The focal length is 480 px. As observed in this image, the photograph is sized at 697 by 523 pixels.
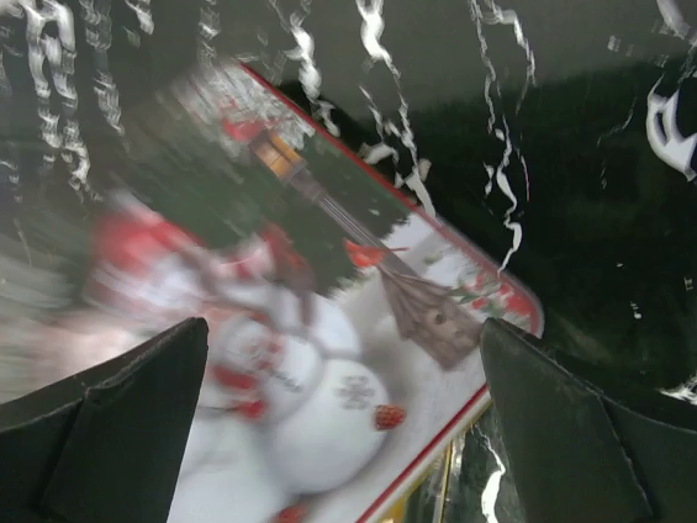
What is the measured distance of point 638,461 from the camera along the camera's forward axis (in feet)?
0.23

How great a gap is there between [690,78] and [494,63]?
63mm

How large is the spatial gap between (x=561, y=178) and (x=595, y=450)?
0.390ft

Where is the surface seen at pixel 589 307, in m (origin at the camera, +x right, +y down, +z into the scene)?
(0.089, 0.017, 0.178)

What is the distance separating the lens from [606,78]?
0.16 metres

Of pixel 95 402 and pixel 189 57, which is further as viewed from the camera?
pixel 189 57

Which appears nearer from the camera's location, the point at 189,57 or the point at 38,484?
the point at 38,484

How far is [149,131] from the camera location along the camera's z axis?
0.26 metres

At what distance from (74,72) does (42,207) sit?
95 mm

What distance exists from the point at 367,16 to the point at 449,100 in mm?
50

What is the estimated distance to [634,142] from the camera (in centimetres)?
16.3

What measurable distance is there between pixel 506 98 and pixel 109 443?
0.17 meters

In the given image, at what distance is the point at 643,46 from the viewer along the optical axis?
0.518 ft

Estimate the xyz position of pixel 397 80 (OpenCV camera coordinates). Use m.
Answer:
(0.020, -0.074, 0.197)

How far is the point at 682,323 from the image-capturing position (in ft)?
0.54

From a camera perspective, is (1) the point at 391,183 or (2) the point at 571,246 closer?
(2) the point at 571,246

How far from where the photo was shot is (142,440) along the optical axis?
103mm

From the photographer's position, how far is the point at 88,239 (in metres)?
0.30

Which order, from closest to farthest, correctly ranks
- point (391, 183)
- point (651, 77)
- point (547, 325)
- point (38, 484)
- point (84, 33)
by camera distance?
point (38, 484) < point (651, 77) < point (547, 325) < point (391, 183) < point (84, 33)

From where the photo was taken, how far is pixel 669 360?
16.9 centimetres

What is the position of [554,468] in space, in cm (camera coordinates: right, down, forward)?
(4.2, 4.2, 9.7)

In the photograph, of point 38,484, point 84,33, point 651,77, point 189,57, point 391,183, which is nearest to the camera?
point 38,484

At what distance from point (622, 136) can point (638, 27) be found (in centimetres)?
3.5
